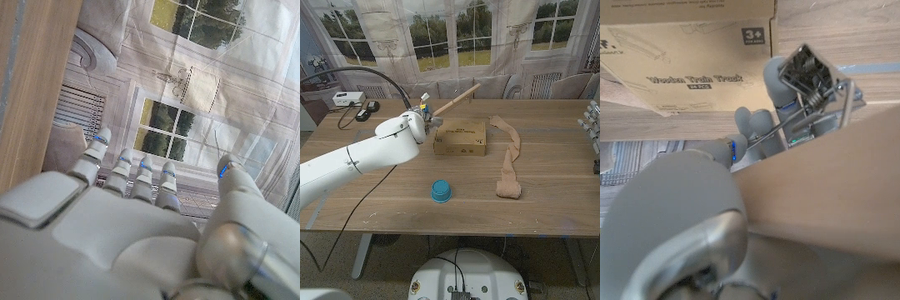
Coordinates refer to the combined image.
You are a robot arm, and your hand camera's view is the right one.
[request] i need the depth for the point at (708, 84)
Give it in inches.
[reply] 9.9 inches.
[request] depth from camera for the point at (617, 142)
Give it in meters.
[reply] 0.705 meters.
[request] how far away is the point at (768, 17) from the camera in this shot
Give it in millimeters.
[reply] 169 millimeters.
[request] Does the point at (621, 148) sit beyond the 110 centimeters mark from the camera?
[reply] No.
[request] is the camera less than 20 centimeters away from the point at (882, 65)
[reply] No.
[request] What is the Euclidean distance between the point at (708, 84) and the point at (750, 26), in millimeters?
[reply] 98 millimeters.
